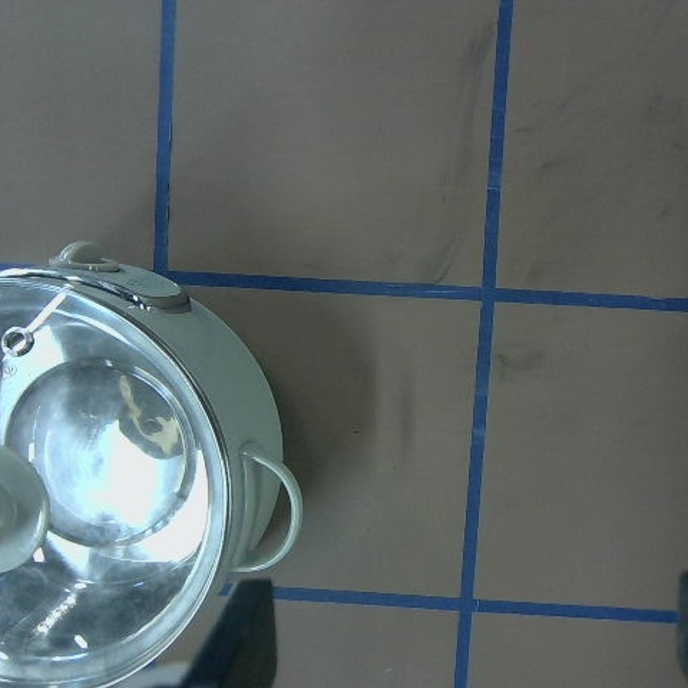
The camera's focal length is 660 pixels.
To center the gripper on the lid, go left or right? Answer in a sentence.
Relative to my fingers, the lid is on my left.
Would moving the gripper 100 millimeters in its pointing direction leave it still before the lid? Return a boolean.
True
